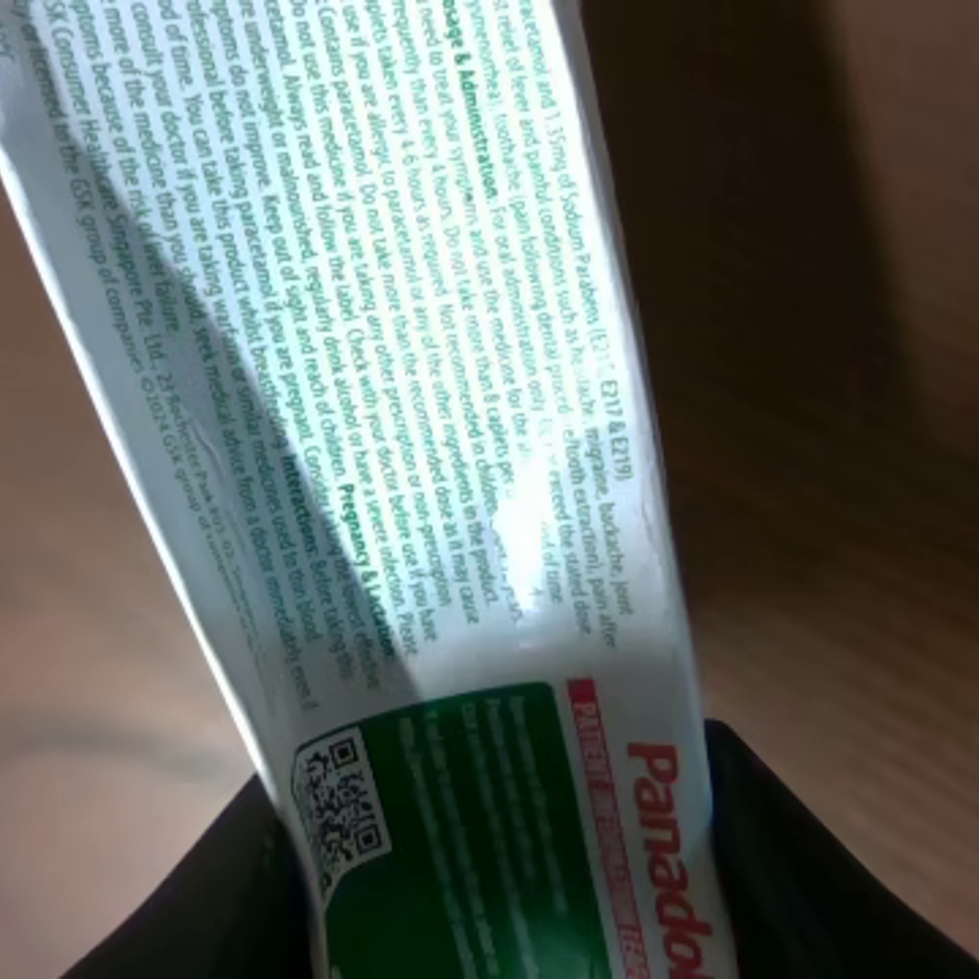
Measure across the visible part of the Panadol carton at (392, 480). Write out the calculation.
Real size ≈ 4.4 cm
Endpoints: (159, 544), (650, 411)
Size in the image = √((650 − 159)² + (544 − 411)²) = 509 px
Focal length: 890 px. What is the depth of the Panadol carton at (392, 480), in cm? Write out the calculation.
Depth = focal length × real size ÷ size in the image = 890 × 4.4 ÷ 509 = 7.7 cm
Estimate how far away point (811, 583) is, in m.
0.14
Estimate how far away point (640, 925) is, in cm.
7.9
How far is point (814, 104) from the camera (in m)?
0.13
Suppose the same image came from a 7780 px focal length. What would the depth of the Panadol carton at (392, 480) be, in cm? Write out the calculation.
Depth = focal length × real size ÷ size in the image = 7780 × 4.4 ÷ 509 = 67.3 cm
